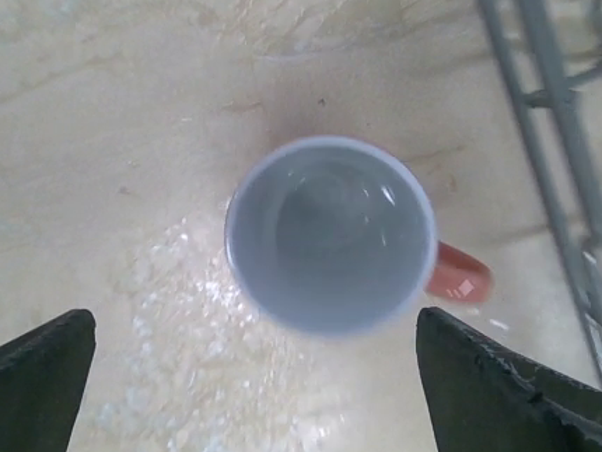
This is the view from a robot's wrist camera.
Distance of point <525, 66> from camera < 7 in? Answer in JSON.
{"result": false}

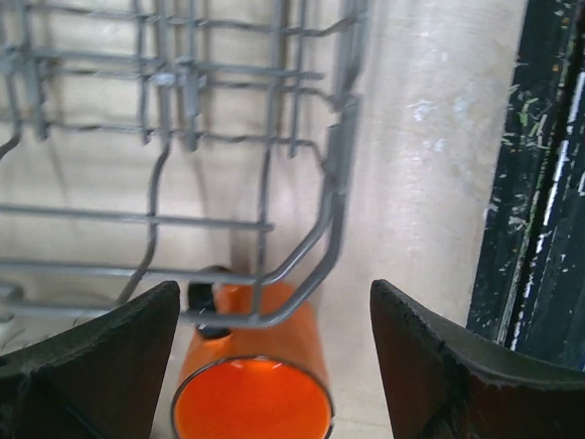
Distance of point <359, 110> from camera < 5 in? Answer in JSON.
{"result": false}

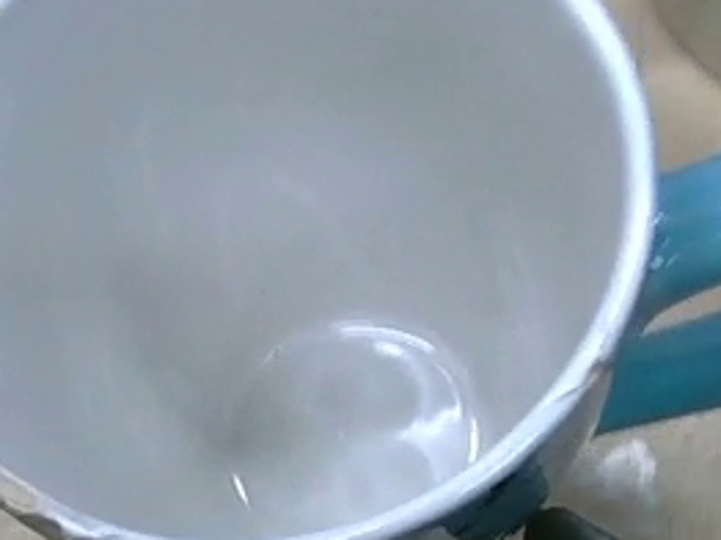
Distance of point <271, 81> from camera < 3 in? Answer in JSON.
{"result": false}

